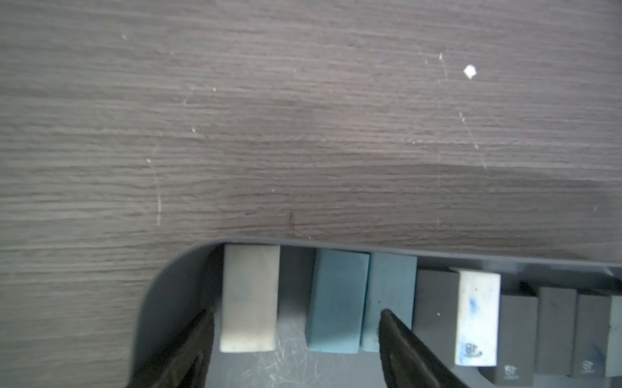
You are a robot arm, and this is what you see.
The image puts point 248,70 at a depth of 10.8 cm.
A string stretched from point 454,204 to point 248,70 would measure 13.0 cm.
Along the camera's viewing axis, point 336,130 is 11.4 cm out.
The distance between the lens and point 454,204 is 12.2 cm.
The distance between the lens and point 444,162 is 12.2 cm.
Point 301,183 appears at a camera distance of 11.2 cm.
